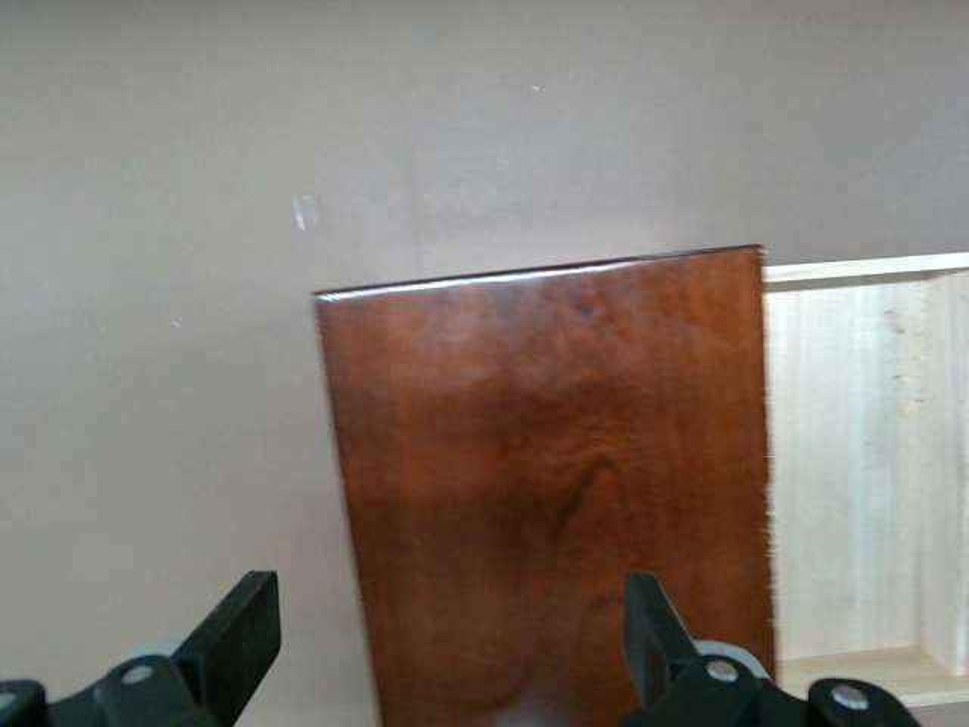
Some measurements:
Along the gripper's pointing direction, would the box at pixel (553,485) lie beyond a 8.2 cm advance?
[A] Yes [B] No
A

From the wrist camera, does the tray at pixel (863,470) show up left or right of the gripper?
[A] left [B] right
B

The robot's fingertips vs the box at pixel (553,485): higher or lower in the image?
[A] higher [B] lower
B

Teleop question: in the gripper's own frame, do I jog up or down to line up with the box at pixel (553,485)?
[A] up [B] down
B

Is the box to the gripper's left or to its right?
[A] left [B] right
B

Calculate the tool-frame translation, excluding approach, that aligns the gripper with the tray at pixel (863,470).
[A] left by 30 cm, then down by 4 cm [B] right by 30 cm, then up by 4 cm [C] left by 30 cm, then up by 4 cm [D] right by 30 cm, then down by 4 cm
D

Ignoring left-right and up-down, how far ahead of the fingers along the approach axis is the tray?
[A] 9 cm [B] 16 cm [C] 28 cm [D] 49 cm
C

